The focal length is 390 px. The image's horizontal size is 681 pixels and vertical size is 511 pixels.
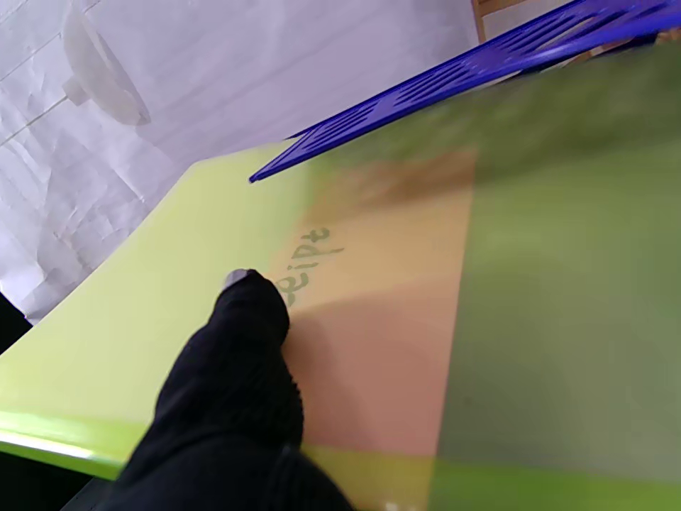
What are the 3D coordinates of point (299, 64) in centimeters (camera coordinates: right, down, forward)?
(-5.3, -24.3, 50.3)

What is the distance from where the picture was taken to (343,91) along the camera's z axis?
52.0 cm

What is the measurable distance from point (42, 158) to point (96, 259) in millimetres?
174

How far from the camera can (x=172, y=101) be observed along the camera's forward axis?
52.0cm

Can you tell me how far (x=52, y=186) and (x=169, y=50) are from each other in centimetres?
29.3

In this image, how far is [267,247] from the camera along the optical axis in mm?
169

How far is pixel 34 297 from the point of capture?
2.353ft

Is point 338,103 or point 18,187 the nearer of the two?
point 338,103

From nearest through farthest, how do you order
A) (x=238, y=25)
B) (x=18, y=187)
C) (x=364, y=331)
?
1. (x=364, y=331)
2. (x=238, y=25)
3. (x=18, y=187)

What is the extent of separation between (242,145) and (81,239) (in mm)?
330

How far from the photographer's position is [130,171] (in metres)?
0.568

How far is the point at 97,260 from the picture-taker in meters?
0.650

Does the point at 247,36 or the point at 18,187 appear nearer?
the point at 247,36

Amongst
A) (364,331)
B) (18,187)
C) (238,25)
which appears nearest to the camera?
(364,331)

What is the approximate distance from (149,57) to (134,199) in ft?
0.672

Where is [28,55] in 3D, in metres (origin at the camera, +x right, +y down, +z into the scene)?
(-0.408, -0.262, 0.499)

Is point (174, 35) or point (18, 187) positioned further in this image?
point (18, 187)

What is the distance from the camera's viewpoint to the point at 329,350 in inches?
4.51

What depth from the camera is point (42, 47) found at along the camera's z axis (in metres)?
0.492

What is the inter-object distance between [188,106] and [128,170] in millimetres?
139

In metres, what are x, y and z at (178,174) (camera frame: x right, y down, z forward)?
(-0.239, -0.119, 0.569)

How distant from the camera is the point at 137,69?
50.1cm

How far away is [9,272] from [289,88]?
2.067 feet
